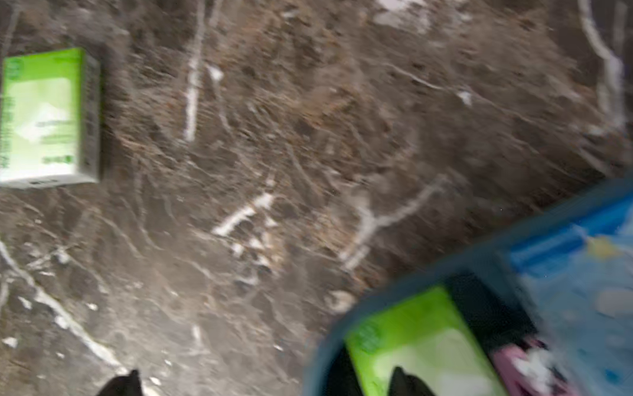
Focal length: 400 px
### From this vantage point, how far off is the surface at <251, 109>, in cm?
22.7 centimeters

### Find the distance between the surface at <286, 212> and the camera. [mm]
222 millimeters

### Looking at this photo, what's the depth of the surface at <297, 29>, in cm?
23.0 centimeters

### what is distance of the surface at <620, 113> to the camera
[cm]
22.0 centimeters

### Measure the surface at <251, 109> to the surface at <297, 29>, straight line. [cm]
5.2 centimeters

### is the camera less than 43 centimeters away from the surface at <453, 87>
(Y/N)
Y

